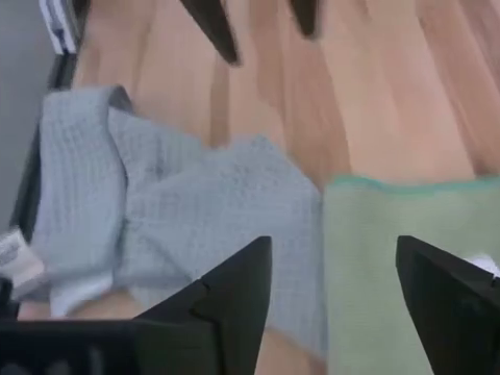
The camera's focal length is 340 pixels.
To keep clear of the tag at 10,259, should the operator jog the gripper to the left or right, as seen in the camera image? right
As the wrist camera sees it, which direction, right or left, brings the gripper toward contact with the tag at 10,259? left
Would swinging the camera right bring the grey towel at 156,203 closer to the middle of the image? no
